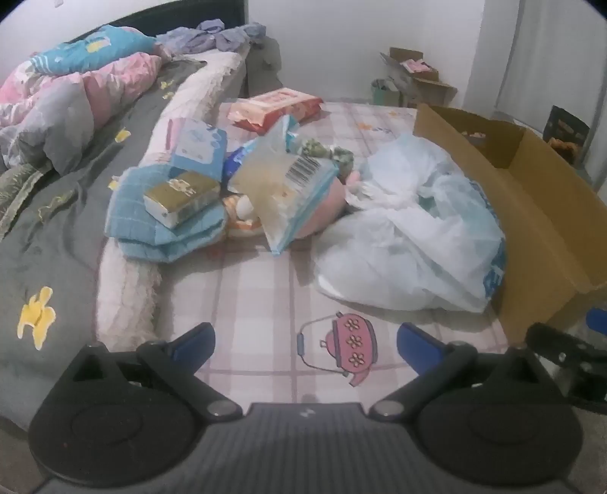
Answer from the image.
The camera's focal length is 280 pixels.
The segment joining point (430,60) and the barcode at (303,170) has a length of 80 inches.
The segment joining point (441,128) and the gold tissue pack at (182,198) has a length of 14 inches.
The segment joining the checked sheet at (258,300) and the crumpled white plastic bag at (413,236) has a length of 6 inches.
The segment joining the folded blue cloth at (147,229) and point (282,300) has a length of 6 inches.
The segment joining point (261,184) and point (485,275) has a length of 9 inches.
